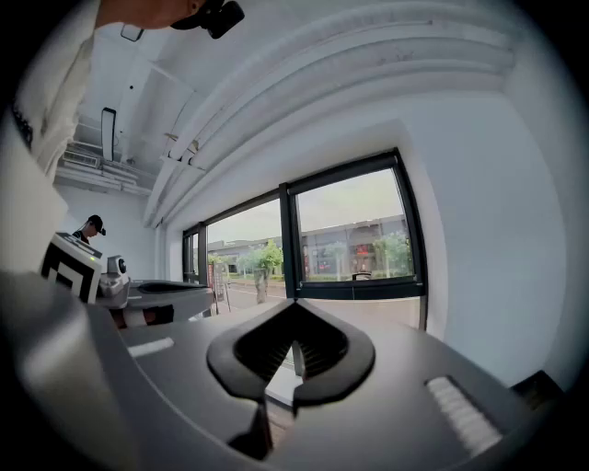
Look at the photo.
Depth to the spot at pixel (274, 162), please. Roughly is fine. Approximately 88 centimetres.
Quick one: depth of the spot at pixel (312, 191)? Roughly is fine. It's 106 centimetres away.
Which of the spot at pixel (170, 272) or the spot at pixel (363, 167) is the shorter distance from the camera? I'd say the spot at pixel (363, 167).
Please report the distance between the lens and the spot at pixel (243, 210). Roughly is fine. 146 centimetres from the camera.
Along the viewing direction, how far away is the spot at pixel (210, 131)? Roughly is fine. About 71 centimetres.
I'd like the distance from the camera to the spot at pixel (358, 221). Roughly is fine. Approximately 89 centimetres.
